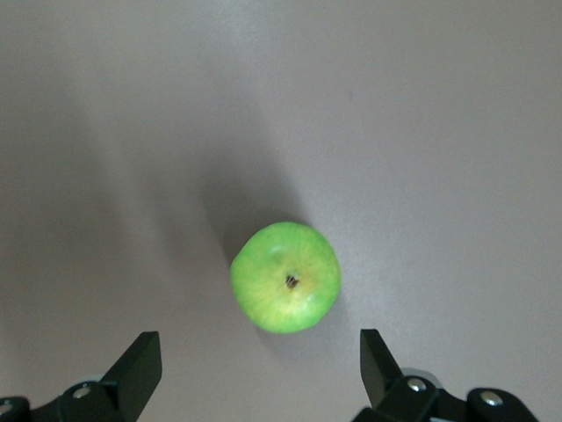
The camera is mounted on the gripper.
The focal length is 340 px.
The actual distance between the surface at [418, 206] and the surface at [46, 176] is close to 31.6 cm.
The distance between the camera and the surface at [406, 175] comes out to 27.8 cm.
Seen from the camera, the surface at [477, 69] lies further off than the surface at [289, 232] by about 5.4 cm.
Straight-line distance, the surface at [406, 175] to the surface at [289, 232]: 11.8 cm.
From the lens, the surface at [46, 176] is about 29.0 cm away.
